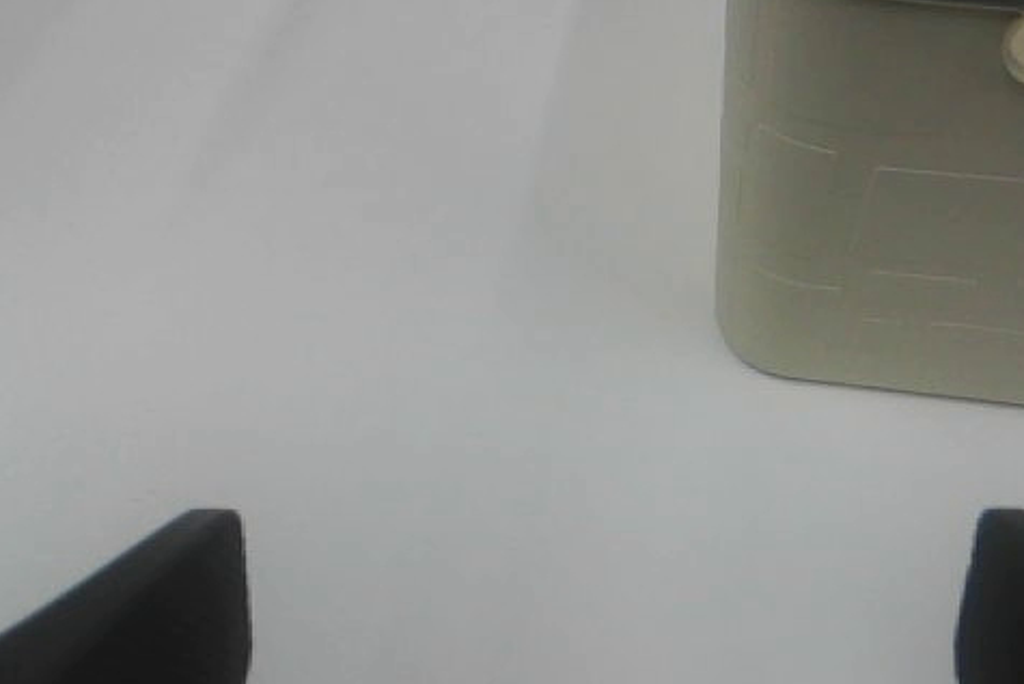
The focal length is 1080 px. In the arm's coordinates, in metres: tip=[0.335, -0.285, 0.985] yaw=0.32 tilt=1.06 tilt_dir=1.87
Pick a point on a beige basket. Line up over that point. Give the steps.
Beige basket: at (992, 236)
Spot straight below the gripper: below the picture
Offset right in the picture: about 0.134 m
Offset up in the picture: about 0.185 m
Picture right, in the arm's axes = (cos(yaw), sin(yaw)) = (cos(0.32), sin(0.32)) = (0.949, 0.315)
Picture up, in the arm's axes = (-sin(yaw), cos(yaw)) = (-0.315, 0.949)
Move = offset right * picture right + offset up * picture up = 0.134 * (0.949, 0.315) + 0.185 * (-0.315, 0.949) = (0.069, 0.218) m
New position = tip + move = (0.335, -0.285) + (0.069, 0.218) = (0.404, -0.067) m
Length of the move = sqrt(0.069^2 + 0.218^2) = 0.229 m
Lined up to begin with (within 0.02 m)? 0.229 >= 0.02, so no
